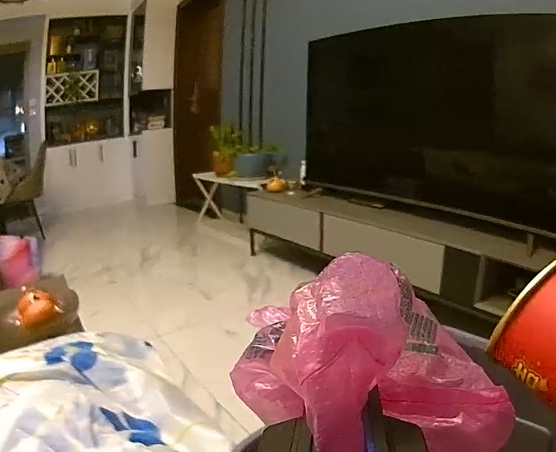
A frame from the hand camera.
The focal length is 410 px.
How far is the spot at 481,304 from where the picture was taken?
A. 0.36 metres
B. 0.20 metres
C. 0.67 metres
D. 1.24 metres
D
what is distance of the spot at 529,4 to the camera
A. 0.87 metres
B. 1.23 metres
B
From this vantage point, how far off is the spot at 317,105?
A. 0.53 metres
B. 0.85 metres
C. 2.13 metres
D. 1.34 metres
C
